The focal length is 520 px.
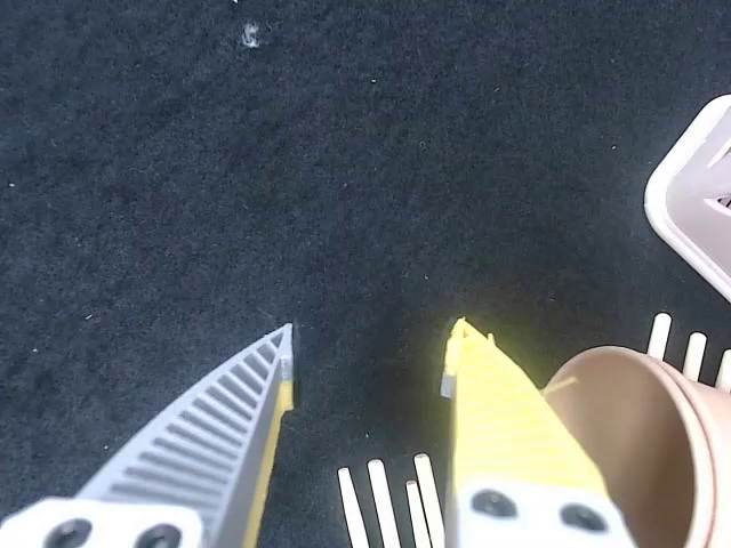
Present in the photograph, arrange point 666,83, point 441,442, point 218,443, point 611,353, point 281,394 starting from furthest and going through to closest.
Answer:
point 666,83, point 441,442, point 611,353, point 281,394, point 218,443

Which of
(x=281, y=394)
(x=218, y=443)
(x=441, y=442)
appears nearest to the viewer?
(x=218, y=443)

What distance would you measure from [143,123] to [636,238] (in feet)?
0.619

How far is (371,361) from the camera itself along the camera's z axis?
0.612 feet

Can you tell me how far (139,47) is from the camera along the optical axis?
7.27 inches

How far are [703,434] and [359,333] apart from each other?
0.341ft

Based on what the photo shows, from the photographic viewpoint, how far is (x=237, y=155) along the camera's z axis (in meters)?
0.186

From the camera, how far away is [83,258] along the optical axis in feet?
0.583

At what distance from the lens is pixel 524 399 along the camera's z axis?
104 mm

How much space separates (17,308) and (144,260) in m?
0.044

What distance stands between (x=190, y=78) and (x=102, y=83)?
30 mm

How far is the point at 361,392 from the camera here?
185mm

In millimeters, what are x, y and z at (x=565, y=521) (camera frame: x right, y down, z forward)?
(30, 36, 74)

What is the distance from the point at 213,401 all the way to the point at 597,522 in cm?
6.9

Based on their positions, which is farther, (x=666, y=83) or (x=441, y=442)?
(x=666, y=83)

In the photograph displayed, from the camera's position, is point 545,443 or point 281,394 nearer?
point 545,443

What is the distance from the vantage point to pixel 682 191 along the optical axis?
190mm

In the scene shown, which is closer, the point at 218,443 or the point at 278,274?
the point at 218,443

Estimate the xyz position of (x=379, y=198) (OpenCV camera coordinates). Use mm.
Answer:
(10, -25, 191)

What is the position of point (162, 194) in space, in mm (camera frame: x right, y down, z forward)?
(-66, -25, 182)

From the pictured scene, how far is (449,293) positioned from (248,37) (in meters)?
0.119

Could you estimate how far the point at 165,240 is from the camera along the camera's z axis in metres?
0.181

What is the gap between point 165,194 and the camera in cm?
18.2
